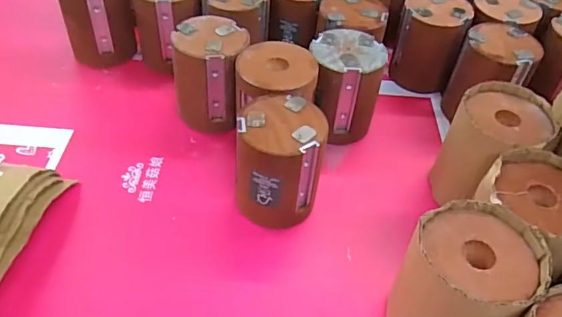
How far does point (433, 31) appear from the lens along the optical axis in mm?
538

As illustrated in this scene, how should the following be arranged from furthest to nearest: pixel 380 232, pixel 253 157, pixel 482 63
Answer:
pixel 482 63, pixel 380 232, pixel 253 157

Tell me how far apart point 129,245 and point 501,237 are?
31.0 cm

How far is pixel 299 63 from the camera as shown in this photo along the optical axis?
1.526 ft

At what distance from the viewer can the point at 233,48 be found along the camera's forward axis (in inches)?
18.84

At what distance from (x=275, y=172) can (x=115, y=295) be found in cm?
17.2

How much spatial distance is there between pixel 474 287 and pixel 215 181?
270 mm

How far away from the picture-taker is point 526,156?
392mm

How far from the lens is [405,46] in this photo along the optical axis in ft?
1.882

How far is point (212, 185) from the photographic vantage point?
1.600 feet

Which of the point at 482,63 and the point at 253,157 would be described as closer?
the point at 253,157

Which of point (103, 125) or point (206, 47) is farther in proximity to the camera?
point (103, 125)

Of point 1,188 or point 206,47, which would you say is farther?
point 206,47

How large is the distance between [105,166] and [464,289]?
35.7cm

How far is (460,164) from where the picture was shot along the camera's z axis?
43.0 centimetres

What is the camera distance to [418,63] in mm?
566

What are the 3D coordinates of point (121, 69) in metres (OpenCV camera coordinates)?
(-0.201, -0.111, 0.604)

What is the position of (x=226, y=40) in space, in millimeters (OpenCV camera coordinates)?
(-55, -119, 485)

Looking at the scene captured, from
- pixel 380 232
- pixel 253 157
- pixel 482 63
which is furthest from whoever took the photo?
pixel 482 63

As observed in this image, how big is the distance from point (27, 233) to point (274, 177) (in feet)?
0.695

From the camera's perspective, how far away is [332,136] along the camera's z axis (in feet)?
1.717

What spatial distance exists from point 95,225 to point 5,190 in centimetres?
8.0

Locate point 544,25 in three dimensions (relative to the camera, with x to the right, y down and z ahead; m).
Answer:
(0.305, -0.153, 0.555)
